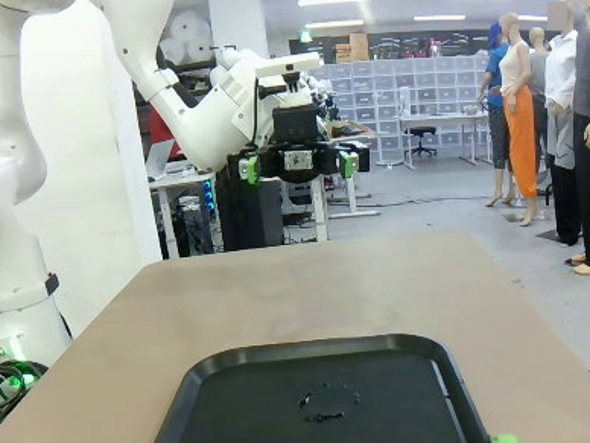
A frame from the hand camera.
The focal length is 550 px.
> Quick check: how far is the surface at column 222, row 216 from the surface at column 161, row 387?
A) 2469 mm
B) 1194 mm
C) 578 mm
A
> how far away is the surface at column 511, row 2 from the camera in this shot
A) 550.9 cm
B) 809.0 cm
A
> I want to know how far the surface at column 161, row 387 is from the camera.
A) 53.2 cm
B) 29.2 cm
A
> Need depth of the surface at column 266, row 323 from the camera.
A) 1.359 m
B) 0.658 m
B
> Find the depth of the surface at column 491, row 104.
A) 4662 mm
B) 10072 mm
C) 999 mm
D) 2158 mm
A
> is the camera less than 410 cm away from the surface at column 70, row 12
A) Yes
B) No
A
